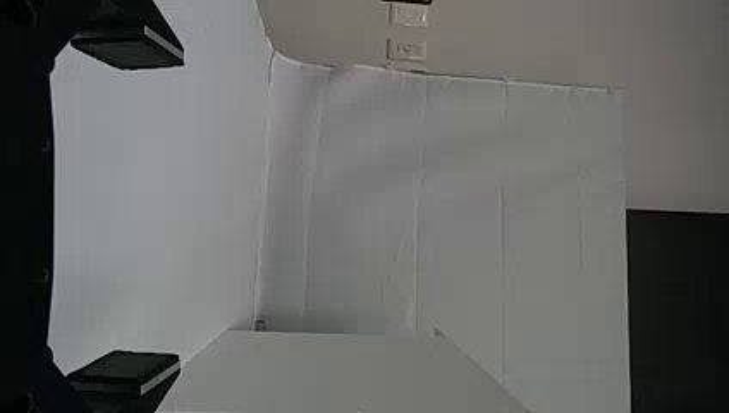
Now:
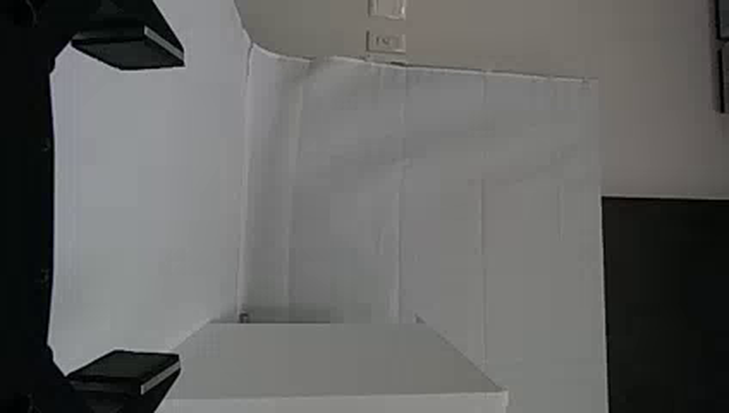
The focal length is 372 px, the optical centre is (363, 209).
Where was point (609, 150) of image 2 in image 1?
[634, 162]
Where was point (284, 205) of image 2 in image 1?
[302, 212]
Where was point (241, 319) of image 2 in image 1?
[257, 326]
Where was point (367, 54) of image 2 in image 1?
[387, 62]
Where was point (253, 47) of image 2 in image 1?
[275, 54]
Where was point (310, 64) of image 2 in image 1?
[331, 71]
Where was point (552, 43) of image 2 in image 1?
[576, 52]
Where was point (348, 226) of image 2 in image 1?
[365, 234]
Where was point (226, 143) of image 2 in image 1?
[247, 150]
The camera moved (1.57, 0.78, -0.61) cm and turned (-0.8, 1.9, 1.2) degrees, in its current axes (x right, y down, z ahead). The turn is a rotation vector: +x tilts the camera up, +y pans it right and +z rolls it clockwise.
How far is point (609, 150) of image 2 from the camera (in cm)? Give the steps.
Same point in image 1: (634, 162)
Lens distortion: small
Without the rotation = (634, 162) rotated by (0.8, -1.9, -1.2) degrees = (615, 152)
Parallax in x = 615 - 609 = 6 px, too small to triangulate
Depth: about 119.9 cm
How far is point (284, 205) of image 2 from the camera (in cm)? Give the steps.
Same point in image 1: (302, 212)
Lens distortion: small
Without the rotation = (302, 212) rotated by (0.8, -1.9, -1.2) degrees = (289, 208)
Parallax in x = 289 - 284 = 5 px, too small to triangulate
Depth: about 94.9 cm
